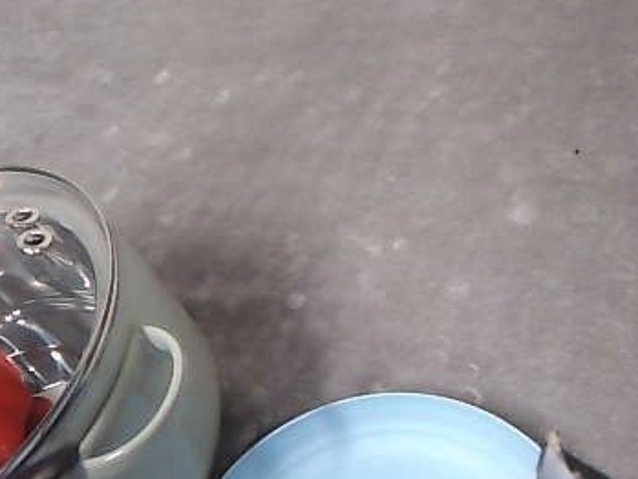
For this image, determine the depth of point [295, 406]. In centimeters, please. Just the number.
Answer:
45.5
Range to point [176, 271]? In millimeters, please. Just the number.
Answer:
560
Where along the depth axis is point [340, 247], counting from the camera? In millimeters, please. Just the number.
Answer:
525
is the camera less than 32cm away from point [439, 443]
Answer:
no
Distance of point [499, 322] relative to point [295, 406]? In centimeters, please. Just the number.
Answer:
12.2
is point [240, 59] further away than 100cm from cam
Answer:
no
